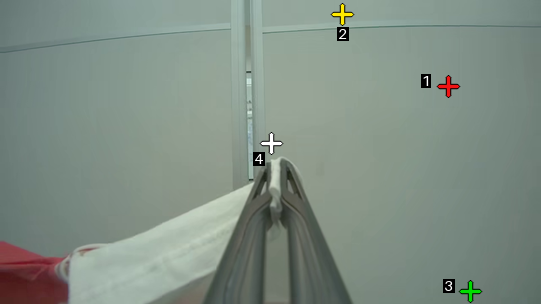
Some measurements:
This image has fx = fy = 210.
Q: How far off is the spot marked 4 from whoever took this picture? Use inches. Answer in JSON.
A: {"estimate_in": 20.6}
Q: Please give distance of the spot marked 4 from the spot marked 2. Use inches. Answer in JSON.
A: {"estimate_in": 15.0}
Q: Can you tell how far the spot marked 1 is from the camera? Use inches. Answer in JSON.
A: {"estimate_in": 19.8}
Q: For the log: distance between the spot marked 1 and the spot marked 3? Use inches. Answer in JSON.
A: {"estimate_in": 19.6}
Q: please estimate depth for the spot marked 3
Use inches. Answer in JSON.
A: {"estimate_in": 17.9}
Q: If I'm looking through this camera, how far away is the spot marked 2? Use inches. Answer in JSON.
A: {"estimate_in": 20.6}
